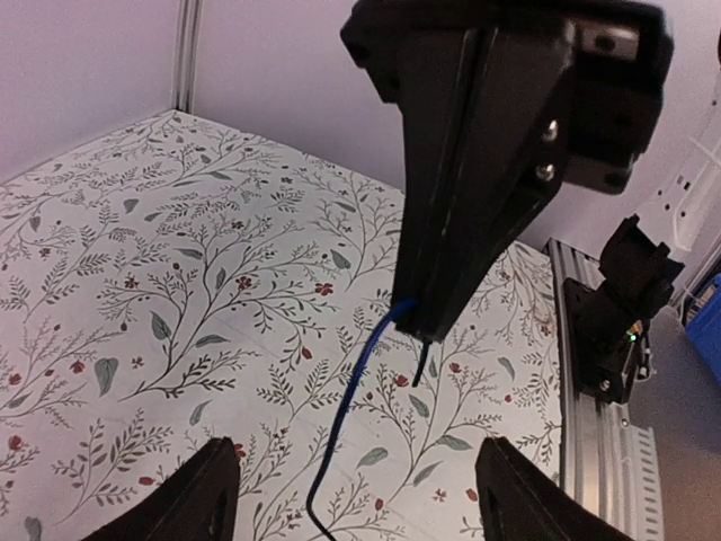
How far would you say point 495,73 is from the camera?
8.0cm

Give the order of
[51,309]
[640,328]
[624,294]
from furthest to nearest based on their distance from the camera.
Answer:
[640,328] → [624,294] → [51,309]

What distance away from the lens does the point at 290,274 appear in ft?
1.205

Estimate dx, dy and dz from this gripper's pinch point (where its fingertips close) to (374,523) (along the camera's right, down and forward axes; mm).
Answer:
(11, 113, 113)

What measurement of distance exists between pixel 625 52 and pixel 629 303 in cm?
34.8

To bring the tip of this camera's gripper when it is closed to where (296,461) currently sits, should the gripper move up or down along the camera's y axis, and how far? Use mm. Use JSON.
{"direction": "down", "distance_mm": 78}

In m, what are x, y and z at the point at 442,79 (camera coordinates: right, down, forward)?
(0.021, -0.047, 0.087)

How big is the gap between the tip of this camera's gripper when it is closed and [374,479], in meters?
0.166

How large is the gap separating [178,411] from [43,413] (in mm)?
104

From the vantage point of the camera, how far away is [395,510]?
8.53 inches

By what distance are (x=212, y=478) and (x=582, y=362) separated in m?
0.397

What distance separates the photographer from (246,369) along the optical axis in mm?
275

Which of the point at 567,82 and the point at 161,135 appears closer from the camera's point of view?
the point at 567,82

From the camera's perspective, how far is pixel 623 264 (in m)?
0.329

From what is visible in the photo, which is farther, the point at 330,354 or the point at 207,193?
the point at 207,193

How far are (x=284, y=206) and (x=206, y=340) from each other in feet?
0.713

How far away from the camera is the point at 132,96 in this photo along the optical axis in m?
0.550

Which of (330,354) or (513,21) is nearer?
(513,21)

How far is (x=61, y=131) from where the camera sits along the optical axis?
0.441 m

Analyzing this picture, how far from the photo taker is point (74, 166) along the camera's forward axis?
0.418 m

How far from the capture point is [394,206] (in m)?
0.522

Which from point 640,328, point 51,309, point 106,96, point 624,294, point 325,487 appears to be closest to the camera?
point 325,487

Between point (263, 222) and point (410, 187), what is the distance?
0.350 metres

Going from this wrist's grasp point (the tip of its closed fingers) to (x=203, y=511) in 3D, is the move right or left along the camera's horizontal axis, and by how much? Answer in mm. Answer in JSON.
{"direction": "left", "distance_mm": 35}

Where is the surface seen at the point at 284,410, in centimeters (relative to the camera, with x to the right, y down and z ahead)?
(-5.1, 10.3, 25.7)

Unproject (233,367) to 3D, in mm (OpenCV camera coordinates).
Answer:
(-93, 77, 273)

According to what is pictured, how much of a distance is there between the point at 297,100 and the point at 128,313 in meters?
0.465
